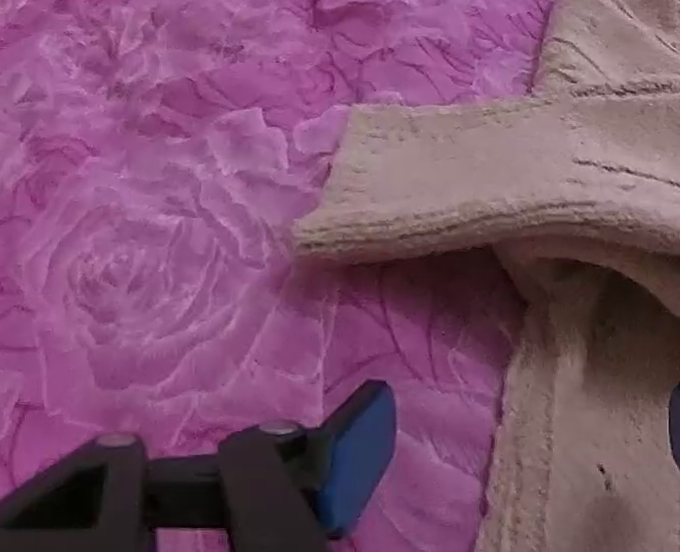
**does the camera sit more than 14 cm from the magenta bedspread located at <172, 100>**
Yes.

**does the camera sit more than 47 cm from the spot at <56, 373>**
No.

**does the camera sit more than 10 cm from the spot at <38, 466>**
Yes.

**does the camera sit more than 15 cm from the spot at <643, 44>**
Yes.

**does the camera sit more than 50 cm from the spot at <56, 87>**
No.

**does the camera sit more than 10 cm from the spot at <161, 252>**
Yes.

